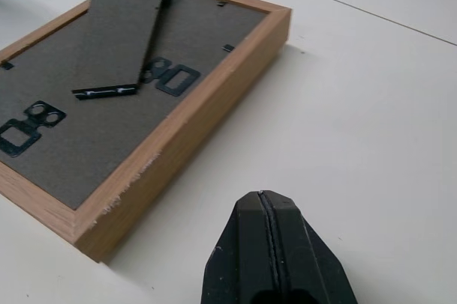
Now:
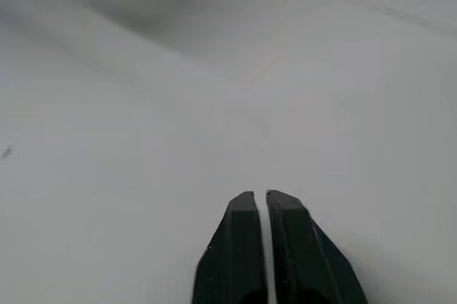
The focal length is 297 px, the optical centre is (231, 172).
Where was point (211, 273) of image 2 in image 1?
on the gripper
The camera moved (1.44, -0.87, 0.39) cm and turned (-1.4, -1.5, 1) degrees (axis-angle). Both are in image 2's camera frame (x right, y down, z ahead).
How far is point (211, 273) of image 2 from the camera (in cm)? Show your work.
Same point in image 1: it moves with the camera, so can't triangulate
Depth ≈ 6.4 cm
